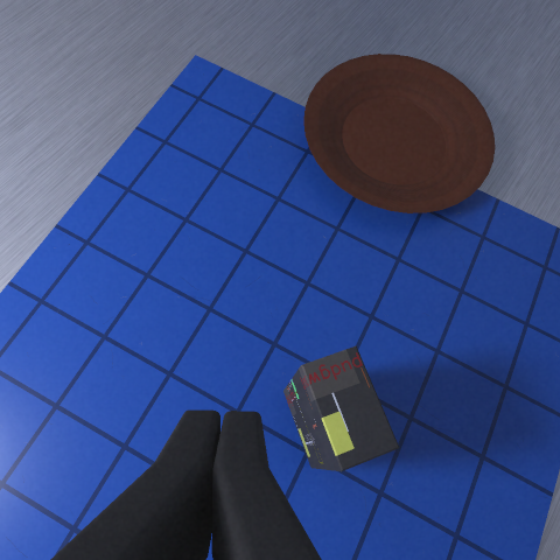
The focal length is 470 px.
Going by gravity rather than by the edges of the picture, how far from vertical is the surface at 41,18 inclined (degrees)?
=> 90
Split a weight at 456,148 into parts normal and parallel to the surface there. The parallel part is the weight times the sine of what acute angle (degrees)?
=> 27
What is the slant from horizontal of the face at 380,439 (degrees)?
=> 0
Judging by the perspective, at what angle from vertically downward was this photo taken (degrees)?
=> 22
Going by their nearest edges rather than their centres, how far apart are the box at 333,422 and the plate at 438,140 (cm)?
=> 13.1
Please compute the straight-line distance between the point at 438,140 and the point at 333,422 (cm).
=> 28.1
